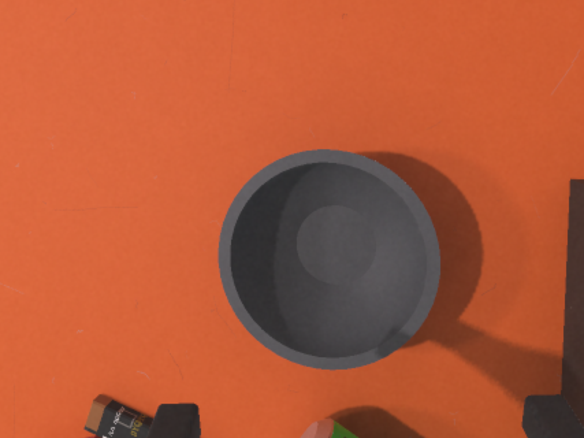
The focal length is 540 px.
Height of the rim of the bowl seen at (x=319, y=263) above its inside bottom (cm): 2.6
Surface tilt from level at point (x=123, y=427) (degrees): 0
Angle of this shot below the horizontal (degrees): 73
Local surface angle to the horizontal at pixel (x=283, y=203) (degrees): 42
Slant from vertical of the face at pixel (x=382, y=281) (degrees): 53
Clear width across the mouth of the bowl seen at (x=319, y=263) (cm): 7.2
